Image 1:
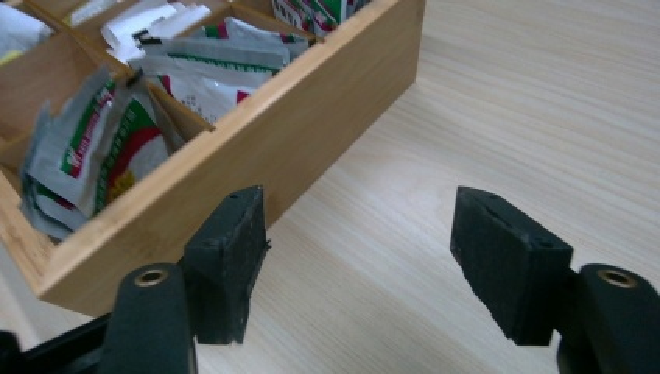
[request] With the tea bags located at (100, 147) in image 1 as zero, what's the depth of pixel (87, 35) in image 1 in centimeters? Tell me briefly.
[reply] My estimate is 6 centimeters.
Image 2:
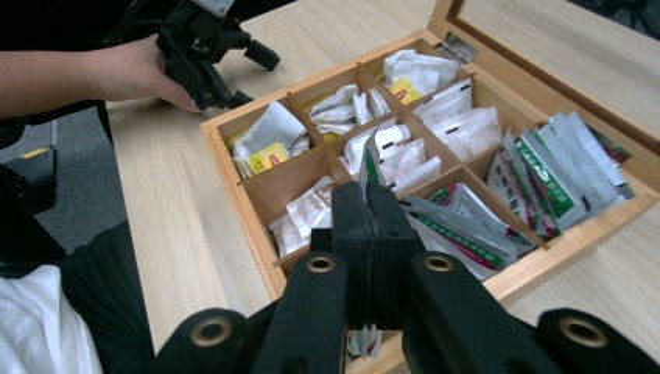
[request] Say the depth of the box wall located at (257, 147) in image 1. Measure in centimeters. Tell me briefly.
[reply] 15 centimeters, roughly.
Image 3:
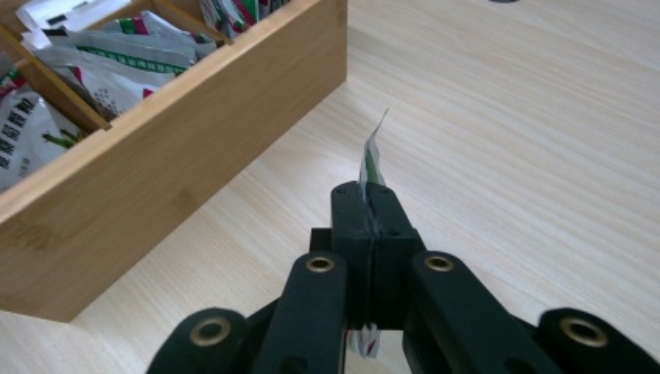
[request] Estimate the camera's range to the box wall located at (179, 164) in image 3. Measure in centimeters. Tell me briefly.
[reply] Its depth is about 17 centimeters.
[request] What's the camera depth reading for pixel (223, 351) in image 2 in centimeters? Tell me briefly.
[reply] I'd say 5 centimeters.
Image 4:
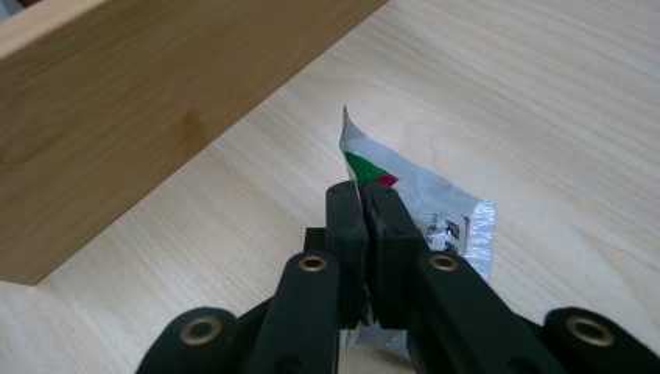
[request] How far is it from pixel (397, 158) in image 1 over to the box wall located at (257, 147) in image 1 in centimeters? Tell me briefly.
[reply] It comes to 10 centimeters.
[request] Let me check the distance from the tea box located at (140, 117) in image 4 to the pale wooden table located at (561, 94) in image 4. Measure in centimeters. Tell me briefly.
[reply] Around 19 centimeters, point to point.
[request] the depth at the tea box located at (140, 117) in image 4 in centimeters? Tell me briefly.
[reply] 12 centimeters or so.
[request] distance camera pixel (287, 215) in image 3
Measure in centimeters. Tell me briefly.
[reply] About 20 centimeters.
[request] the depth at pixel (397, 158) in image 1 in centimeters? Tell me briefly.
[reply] I'd say 21 centimeters.
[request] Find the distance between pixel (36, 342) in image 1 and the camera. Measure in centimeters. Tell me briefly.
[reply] Its depth is about 17 centimeters.
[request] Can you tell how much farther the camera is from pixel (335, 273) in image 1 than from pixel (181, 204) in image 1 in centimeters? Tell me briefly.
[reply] Pixel (335, 273) in image 1 is 4 centimeters farther back.
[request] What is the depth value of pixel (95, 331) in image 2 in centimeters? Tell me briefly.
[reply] I'd estimate 31 centimeters.
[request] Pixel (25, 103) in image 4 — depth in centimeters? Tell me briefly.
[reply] Looks like 9 centimeters.
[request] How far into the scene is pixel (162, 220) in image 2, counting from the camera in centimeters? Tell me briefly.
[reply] Its depth is about 32 centimeters.
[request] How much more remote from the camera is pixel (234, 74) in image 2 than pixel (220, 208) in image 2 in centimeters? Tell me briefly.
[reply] Pixel (234, 74) in image 2 sits 12 centimeters further back.
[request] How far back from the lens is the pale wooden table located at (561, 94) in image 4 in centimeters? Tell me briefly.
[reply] 17 centimeters, roughly.
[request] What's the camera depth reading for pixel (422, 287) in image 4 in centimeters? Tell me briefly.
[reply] I'd say 7 centimeters.
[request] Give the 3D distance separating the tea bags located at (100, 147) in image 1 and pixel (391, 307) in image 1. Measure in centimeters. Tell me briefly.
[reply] They're about 15 centimeters apart.
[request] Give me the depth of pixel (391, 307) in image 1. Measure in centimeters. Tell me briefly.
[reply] Roughly 16 centimeters from the viewpoint.
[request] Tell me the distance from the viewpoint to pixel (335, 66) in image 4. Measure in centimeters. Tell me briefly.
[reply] The camera is 18 centimeters from pixel (335, 66) in image 4.
